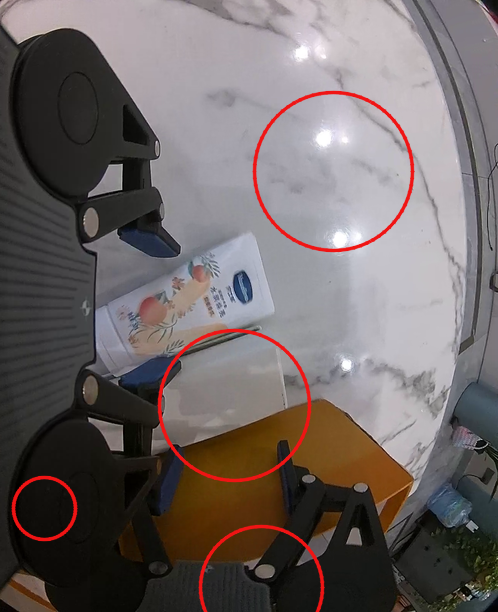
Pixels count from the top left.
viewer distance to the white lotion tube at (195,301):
16.1 cm.
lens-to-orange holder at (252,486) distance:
14.9 cm.
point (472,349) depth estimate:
107.2 cm.
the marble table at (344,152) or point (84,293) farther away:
The marble table at (344,152).
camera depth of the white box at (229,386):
16.9 cm.
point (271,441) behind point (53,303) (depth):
14.1 cm.
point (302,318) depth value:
20.8 cm.
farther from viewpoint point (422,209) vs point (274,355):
Point (422,209).
